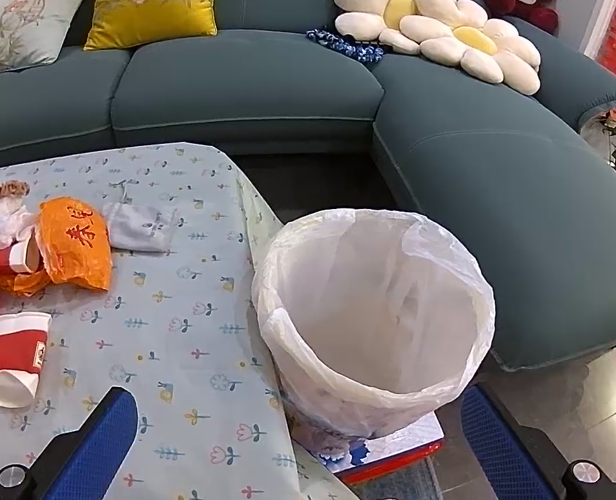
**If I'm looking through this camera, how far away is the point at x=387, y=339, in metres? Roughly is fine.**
About 0.55 metres.

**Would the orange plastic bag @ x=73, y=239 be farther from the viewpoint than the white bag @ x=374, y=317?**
No.

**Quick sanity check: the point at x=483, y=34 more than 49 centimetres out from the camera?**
Yes.

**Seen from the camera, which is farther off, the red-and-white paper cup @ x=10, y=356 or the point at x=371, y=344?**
The point at x=371, y=344.

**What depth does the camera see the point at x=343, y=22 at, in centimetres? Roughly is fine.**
About 125 centimetres.

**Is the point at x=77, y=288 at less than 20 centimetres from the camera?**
No.

